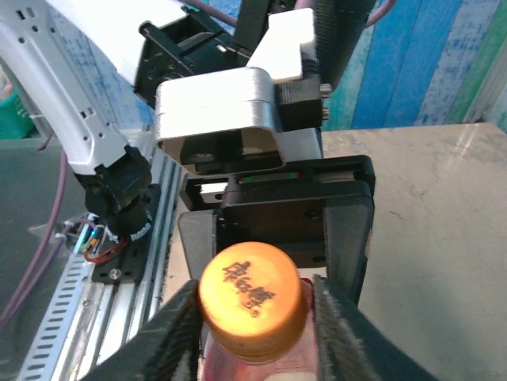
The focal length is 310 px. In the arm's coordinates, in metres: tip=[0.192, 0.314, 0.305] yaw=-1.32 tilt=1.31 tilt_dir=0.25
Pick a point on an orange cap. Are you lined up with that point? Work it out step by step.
Orange cap: at (254, 305)
Going straight down, the gripper lands at: (258, 294)
Error right in the picture ≈ -0.001 m
Error up in the picture ≈ -0.009 m
Picture right, in the arm's axes = (cos(yaw), sin(yaw)) = (cos(-1.32), sin(-1.32)) = (0.248, -0.969)
Picture up, in the arm's axes = (-sin(yaw), cos(yaw)) = (0.969, 0.248)
Move = error right × picture right + error up × picture up = -0.001 × (0.248, -0.969) + (-0.009) × (0.969, 0.248) = (-0.009, -0.001) m
Target = tip + move = (0.192, 0.314) + (-0.009, -0.001) = (0.183, 0.313) m
Distance to move = √((-0.009)² + (-0.001)²) = 0.009 m
Lined up (within 0.02 m)? 0.009 < 0.02, so yes
